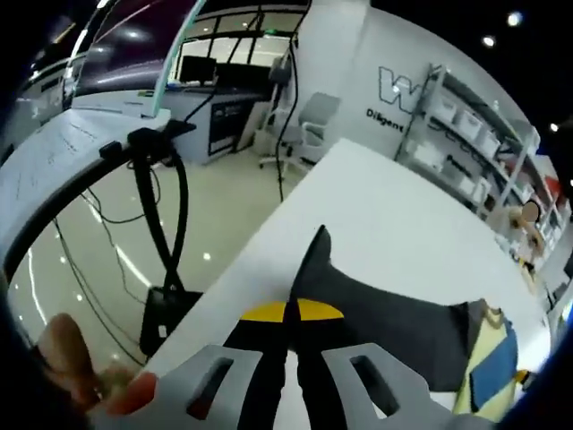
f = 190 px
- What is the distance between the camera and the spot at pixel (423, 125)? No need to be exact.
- Around 1.36 meters.
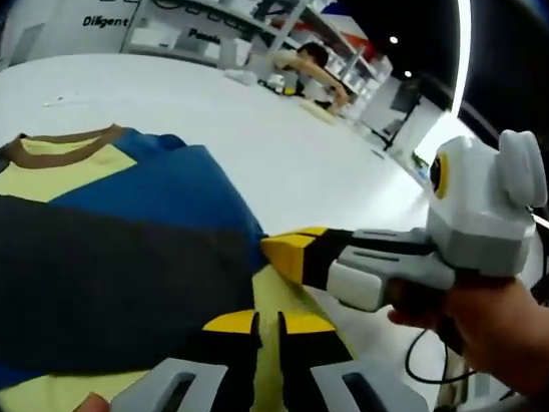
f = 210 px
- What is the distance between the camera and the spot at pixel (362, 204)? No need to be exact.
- Around 0.35 meters.
